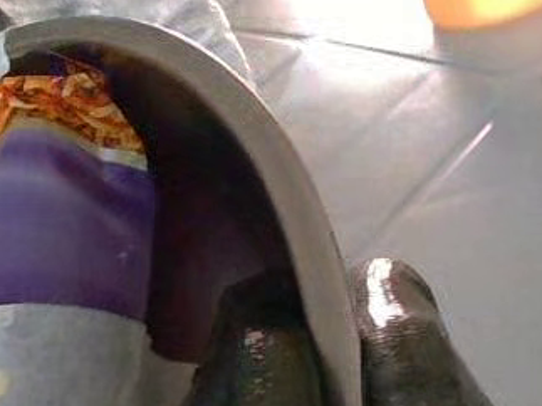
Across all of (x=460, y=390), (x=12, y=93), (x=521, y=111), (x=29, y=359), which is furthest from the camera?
(x=521, y=111)

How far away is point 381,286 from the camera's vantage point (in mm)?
73

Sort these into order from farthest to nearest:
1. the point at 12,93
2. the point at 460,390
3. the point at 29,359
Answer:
1. the point at 12,93
2. the point at 29,359
3. the point at 460,390

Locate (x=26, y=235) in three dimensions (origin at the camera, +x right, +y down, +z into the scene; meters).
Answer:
(-0.035, 0.005, 0.097)

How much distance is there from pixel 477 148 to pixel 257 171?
160mm

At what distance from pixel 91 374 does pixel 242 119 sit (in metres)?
0.04

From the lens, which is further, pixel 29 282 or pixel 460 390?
pixel 29 282

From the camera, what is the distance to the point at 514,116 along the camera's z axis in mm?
235

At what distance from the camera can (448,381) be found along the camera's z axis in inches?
2.44

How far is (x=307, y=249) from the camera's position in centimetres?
7.7

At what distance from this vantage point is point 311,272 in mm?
75

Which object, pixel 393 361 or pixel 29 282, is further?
pixel 29 282

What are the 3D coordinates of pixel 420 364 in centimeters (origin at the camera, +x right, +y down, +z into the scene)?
(1.4, 1.5, 6.4)

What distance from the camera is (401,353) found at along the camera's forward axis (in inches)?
2.57

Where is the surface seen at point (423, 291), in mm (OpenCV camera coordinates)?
(17, 10, 74)

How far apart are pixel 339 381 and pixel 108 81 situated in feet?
0.25

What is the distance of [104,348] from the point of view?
3.74 inches

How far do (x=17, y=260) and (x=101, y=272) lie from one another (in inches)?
0.48

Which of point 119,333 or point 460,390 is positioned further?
point 119,333

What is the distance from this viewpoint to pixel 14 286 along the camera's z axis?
9.3cm

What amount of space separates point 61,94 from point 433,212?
0.426 ft

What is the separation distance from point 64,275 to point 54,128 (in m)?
0.03

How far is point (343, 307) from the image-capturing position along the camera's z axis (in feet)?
0.24
